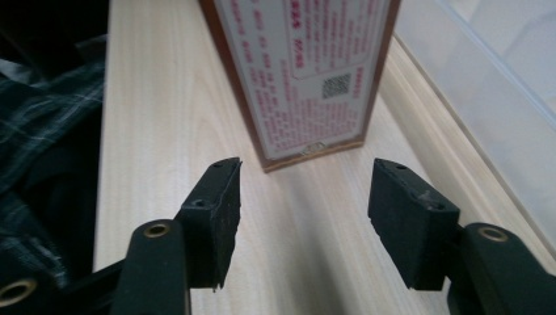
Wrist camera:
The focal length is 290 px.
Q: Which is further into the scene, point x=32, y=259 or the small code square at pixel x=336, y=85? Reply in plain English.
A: In terms of distance to the camera, between point x=32, y=259 and the small code square at pixel x=336, y=85 the larger belongs to point x=32, y=259.
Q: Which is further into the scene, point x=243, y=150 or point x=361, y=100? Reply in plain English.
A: In terms of distance to the camera, between point x=243, y=150 and point x=361, y=100 the larger belongs to point x=243, y=150.
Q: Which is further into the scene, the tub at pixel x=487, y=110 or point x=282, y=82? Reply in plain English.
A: In terms of distance to the camera, between the tub at pixel x=487, y=110 and point x=282, y=82 the larger belongs to the tub at pixel x=487, y=110.
